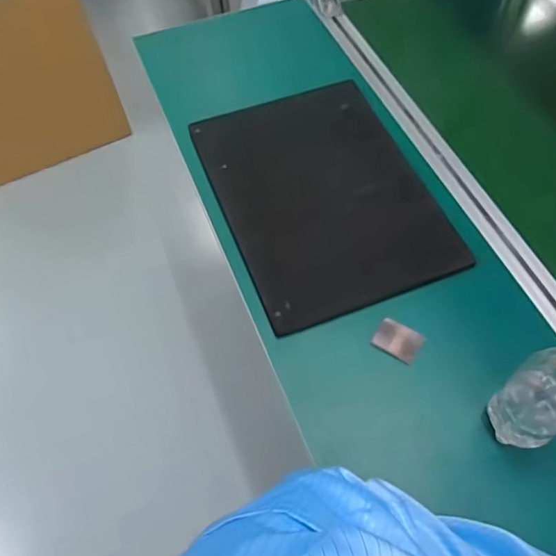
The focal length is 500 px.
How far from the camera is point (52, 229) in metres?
1.779

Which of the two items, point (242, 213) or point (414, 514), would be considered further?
point (242, 213)

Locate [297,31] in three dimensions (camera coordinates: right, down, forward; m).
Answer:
(0.036, -0.400, 0.853)

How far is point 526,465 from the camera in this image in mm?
451

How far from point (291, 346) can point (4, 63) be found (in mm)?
1526

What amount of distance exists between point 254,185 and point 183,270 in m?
0.915

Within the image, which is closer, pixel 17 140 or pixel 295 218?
pixel 295 218

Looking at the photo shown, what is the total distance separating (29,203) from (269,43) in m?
1.256

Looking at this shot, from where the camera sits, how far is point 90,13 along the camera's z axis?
2.381 metres

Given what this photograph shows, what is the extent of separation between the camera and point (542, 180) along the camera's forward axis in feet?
2.435

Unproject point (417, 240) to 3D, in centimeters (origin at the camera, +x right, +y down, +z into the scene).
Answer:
(16.4, -4.3, 57.8)

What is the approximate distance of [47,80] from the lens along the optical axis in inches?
65.24

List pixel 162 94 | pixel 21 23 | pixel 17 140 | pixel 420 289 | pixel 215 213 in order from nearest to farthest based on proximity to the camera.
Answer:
pixel 420 289 < pixel 215 213 < pixel 162 94 < pixel 21 23 < pixel 17 140

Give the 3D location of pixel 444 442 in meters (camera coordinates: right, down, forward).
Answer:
(0.168, 0.166, 0.479)

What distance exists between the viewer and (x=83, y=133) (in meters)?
1.780

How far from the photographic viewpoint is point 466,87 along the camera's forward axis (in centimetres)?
82.8

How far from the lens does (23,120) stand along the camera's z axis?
1.696 metres

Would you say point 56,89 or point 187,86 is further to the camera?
point 56,89

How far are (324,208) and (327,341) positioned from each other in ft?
0.485

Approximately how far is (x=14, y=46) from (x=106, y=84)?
0.262m

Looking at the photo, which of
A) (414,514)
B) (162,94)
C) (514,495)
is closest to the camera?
(414,514)

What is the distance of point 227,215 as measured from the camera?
0.613 metres

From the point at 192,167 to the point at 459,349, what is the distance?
42.0 centimetres
